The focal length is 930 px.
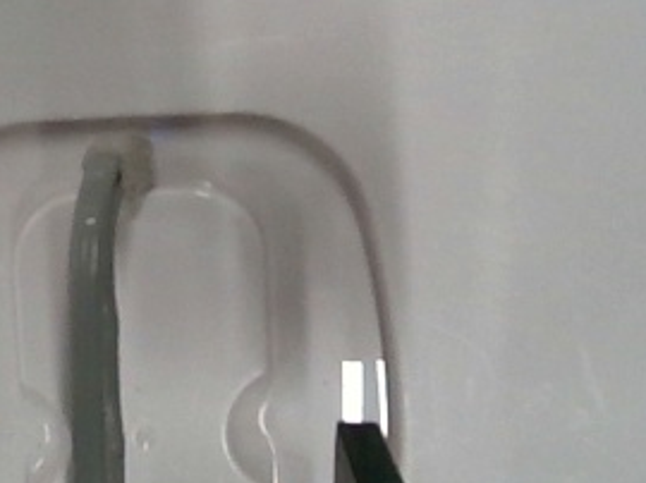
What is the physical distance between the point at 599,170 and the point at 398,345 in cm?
5.1

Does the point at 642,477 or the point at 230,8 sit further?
the point at 642,477

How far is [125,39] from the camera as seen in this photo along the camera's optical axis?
168mm

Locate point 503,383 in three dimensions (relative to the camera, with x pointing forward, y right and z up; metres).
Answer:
(0.191, 0.034, -0.027)

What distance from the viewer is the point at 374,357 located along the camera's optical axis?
0.187 meters

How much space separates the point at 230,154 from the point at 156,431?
56 mm

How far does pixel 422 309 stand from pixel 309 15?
6.1 centimetres

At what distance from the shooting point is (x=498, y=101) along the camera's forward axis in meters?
0.180

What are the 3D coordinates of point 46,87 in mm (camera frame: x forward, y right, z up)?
(167, -52, 29)

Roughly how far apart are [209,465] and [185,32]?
85 mm

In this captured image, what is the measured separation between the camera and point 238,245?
0.587 feet

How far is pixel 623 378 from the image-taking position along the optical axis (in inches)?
7.61

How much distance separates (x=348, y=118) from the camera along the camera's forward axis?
177 mm

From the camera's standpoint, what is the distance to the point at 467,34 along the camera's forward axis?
17.7cm

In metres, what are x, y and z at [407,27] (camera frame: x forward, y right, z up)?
(0.175, 0.016, 0.040)

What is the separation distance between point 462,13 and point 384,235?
4.5 centimetres

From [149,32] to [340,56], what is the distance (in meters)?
0.036

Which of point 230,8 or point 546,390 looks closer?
point 230,8

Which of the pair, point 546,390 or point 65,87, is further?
point 546,390

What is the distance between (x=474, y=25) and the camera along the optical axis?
0.177 metres

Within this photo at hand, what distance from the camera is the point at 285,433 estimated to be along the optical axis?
0.187 m
